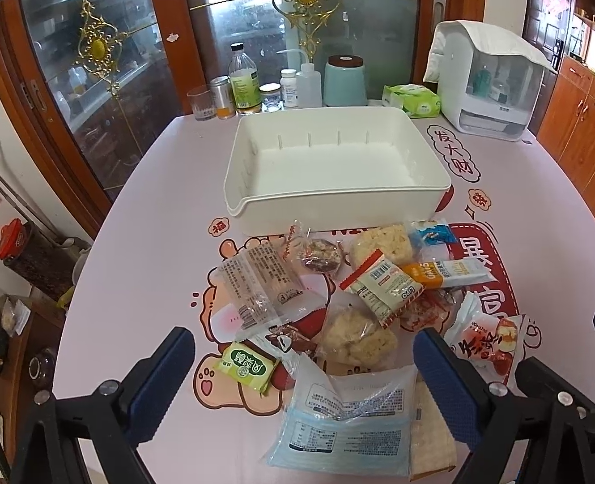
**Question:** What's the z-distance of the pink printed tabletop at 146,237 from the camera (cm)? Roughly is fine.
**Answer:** It's about 44 centimetres away.

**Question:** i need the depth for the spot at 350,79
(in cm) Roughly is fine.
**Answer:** Around 57 centimetres.

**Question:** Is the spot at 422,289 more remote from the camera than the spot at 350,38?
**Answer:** No.

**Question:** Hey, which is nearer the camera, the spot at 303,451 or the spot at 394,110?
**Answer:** The spot at 303,451 is nearer.

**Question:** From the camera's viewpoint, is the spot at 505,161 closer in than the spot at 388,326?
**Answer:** No.

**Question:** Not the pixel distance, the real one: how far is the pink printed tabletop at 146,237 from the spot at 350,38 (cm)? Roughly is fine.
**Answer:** I get 69 centimetres.

